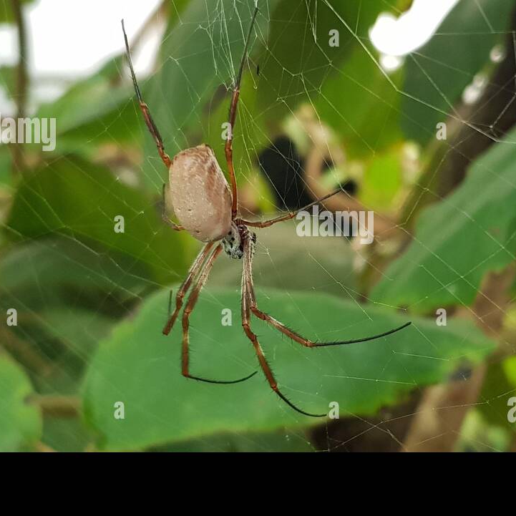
The green leaf at (232, 355) is at a depth of 20.0 cm.
Going straight from the spider at (222, 227) to the green leaf at (232, 355) covers 3.7 cm.
The camera is separated from the spider at (222, 227) by 17.9 cm.
The point at (472, 268) has a depth from the camera of 16.4 cm.
The point at (428, 162) lies at roughly 19.4 cm from the camera.
The depth of the point at (452, 410) is 21.3 cm.
The camera depth at the point at (61, 177) is 23.0 cm.
In the real scene, the point at (61, 177) and the point at (452, 410) are separated by 12.3 cm, point to point.
